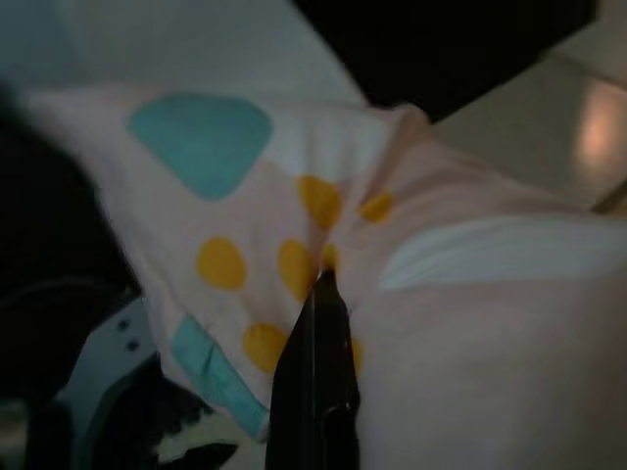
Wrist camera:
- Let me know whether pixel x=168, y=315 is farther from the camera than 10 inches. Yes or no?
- No
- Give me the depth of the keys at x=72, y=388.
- Not in the image
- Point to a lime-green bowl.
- Lime-green bowl not visible
